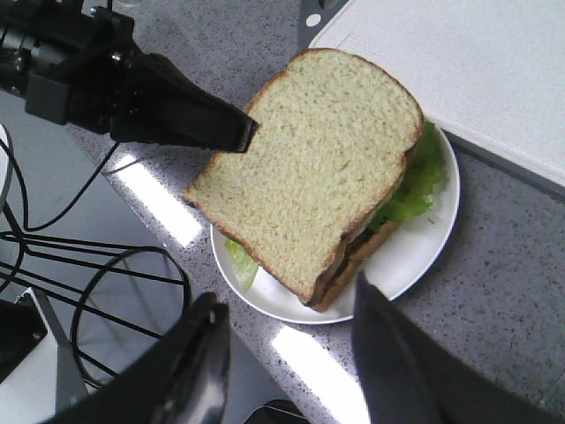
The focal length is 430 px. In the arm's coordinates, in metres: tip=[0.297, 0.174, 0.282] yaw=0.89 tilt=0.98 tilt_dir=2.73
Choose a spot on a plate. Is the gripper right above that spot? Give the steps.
Plate: at (418, 240)
Spot straight below the gripper: (403, 406)
Gap right in the picture ≈ 0.028 m
Gap up in the picture ≈ 0.093 m
Picture right, in the arm's axes = (cos(yaw), sin(yaw)) = (cos(0.89), sin(0.89)) = (0.629, 0.777)
Picture up, in the arm's axes = (-sin(yaw), cos(yaw)) = (-0.777, 0.629)
Move = gap right · picture right + gap up · picture up = 0.028 · (0.629, 0.777) + 0.093 · (-0.777, 0.629) = (-0.055, 0.080) m
Goal = tip + move = (0.297, 0.174) + (-0.055, 0.080) = (0.242, 0.254) m
Length of the move = √((-0.055)² + 0.080²) = 0.097 m
Lined up (within 0.02 m)? 0.097 ≥ 0.02, so no
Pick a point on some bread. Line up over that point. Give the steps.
Bread: at (324, 159)
Spot straight below the gripper: (403, 406)
Gap right in the picture ≈ -0.016 m
Gap up in the picture ≈ 0.137 m
Picture right, in the arm's axes = (cos(yaw), sin(yaw)) = (cos(0.89), sin(0.89)) = (0.629, 0.777)
Picture up, in the arm's axes = (-sin(yaw), cos(yaw)) = (-0.777, 0.629)
Move = gap right · picture right + gap up · picture up = -0.016 · (0.629, 0.777) + 0.137 · (-0.777, 0.629) = (-0.117, 0.074) m
Goal = tip + move = (0.297, 0.174) + (-0.117, 0.074) = (0.180, 0.248) m
Length of the move = √((-0.117)² + 0.074²) = 0.138 m
Lined up to begin with (within 0.02 m)? 0.138 ≥ 0.02, so no
